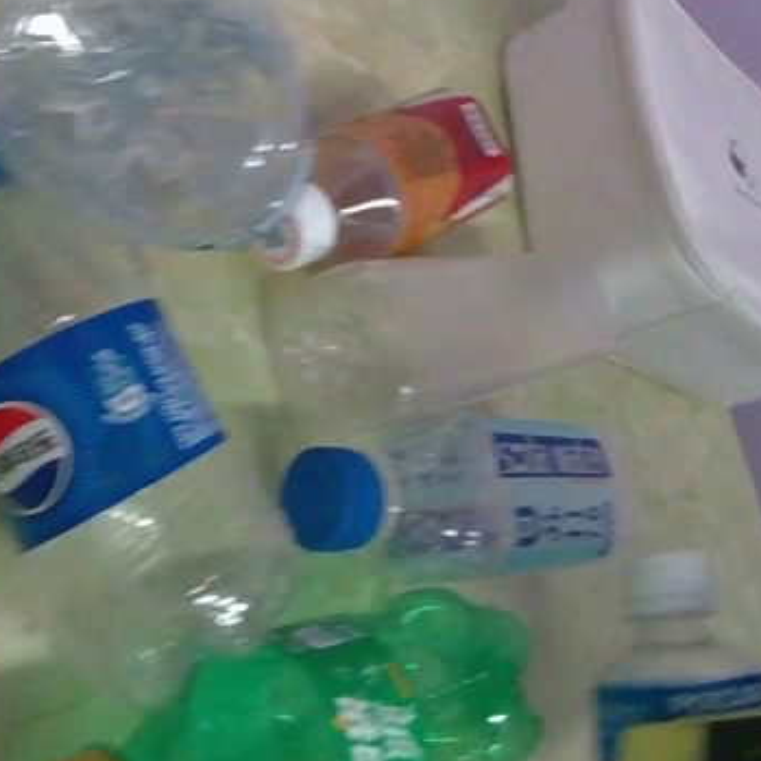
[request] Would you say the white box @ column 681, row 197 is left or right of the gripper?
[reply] right
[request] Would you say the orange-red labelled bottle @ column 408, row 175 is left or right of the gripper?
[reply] right
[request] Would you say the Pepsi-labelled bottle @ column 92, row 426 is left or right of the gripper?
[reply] left
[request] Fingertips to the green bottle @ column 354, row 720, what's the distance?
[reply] approximately 14.0 centimeters
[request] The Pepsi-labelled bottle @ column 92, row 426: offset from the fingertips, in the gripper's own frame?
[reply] left by 6.2 centimeters, down by 5.5 centimeters and forward by 8.1 centimeters
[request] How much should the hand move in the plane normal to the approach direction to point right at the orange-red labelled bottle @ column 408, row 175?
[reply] right by 1.5 centimeters and down by 5.6 centimeters
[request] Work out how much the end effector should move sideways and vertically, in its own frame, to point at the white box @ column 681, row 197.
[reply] right by 15.9 centimeters and down by 11.1 centimeters
